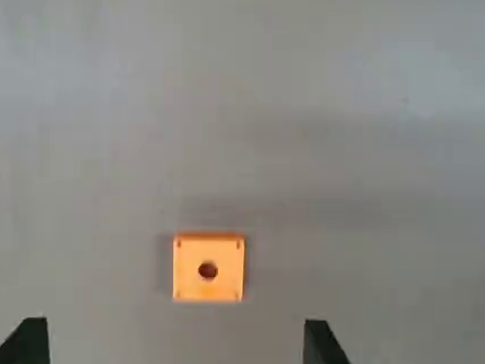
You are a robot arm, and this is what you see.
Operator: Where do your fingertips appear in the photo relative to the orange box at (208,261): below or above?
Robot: Below
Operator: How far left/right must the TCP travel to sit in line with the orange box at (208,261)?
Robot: Right 0.4 in
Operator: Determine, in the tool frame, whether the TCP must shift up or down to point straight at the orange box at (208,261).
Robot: Down
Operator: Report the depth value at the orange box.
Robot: 19.1 in
